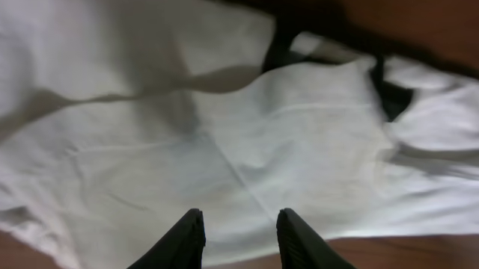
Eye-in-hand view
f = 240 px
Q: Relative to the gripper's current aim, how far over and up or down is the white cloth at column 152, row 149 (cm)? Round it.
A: left 5 cm, up 0 cm
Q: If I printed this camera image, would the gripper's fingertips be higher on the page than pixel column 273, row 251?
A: yes
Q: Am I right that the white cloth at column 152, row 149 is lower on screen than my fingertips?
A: no
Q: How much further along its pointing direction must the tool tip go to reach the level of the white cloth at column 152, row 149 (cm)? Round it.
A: 5 cm
